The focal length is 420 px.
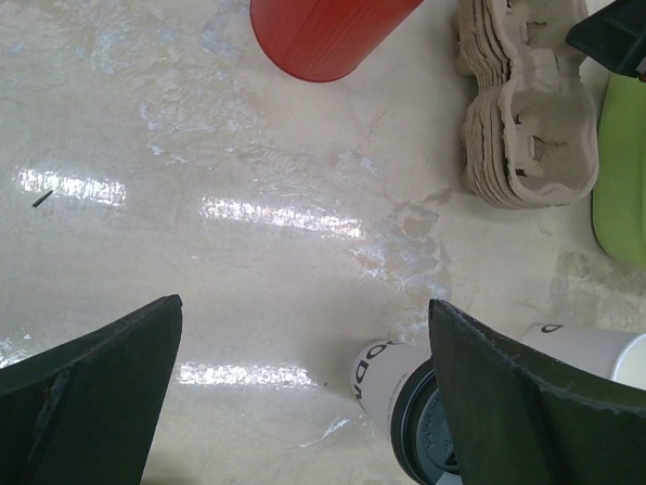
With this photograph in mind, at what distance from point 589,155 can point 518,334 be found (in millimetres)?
184

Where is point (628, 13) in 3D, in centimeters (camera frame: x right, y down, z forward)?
(21.4, -16.0, 29.0)

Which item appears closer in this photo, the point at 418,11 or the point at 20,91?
the point at 20,91

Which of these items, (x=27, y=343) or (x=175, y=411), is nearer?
(x=27, y=343)

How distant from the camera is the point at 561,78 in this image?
346 millimetres

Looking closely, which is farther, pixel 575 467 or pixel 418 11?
pixel 418 11

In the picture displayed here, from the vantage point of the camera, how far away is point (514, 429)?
82mm

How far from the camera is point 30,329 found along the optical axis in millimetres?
287

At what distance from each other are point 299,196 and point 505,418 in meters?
0.280

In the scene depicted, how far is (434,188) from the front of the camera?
1.288 feet

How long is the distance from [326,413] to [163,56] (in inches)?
12.32

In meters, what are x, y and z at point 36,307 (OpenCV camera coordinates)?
(-0.197, 0.045, 0.289)

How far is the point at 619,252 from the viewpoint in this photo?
431 mm

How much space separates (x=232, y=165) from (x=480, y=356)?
27.2cm

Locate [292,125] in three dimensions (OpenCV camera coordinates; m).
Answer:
(-0.026, -0.097, 0.348)

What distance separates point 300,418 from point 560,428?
31.1cm

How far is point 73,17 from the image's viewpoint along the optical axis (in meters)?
0.296

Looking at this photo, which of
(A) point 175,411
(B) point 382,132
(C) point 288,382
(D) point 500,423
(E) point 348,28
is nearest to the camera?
(D) point 500,423

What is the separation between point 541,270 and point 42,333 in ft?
1.461

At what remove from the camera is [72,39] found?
0.970ft

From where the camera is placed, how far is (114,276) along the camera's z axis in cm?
30.4

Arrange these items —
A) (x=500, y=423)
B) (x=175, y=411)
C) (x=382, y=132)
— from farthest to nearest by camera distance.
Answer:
(x=382, y=132), (x=175, y=411), (x=500, y=423)

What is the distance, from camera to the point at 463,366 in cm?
11.1
